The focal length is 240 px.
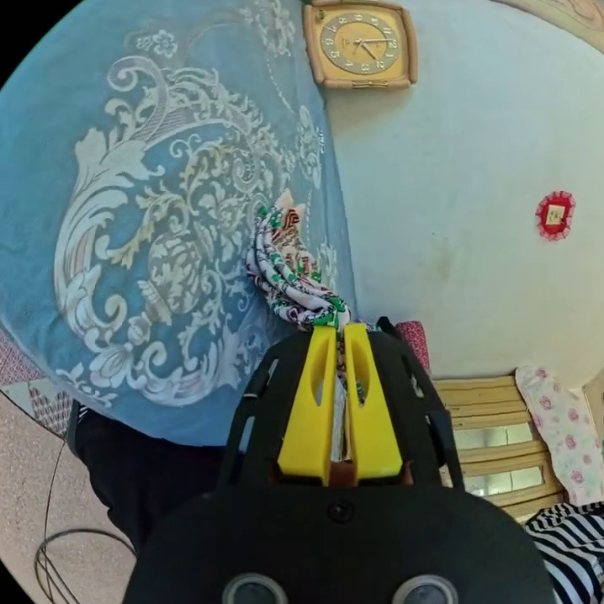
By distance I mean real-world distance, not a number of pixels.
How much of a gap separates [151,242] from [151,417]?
0.438ft

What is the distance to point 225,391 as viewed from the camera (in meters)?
0.226

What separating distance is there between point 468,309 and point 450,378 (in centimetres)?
79.7

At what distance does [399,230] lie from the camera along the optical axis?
962 millimetres

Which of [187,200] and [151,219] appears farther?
[187,200]

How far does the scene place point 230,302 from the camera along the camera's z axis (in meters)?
0.260

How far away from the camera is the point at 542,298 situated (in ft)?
3.013

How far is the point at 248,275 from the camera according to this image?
11.72 inches

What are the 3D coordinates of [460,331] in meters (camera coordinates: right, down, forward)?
(0.992, 0.160, 1.260)

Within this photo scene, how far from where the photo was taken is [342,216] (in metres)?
0.918

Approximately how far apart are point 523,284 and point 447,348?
2.220 ft

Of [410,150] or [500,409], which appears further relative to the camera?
[500,409]

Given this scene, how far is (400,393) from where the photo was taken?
2.95 inches

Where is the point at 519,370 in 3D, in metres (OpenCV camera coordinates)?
(1.770, 0.512, 1.340)

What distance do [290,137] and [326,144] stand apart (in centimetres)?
33.3

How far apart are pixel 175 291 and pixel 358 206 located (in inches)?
36.01

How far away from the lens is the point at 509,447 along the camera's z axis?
1.019m

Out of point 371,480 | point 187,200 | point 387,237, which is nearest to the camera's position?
point 371,480

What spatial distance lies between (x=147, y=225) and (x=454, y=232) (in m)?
1.103

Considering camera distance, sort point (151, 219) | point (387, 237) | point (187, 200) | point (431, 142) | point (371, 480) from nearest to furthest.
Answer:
point (371, 480)
point (151, 219)
point (187, 200)
point (431, 142)
point (387, 237)

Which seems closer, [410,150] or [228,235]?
[228,235]

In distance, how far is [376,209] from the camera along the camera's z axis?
92.6 cm

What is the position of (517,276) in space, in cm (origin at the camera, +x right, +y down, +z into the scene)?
(111.1, -17.9, 90.5)
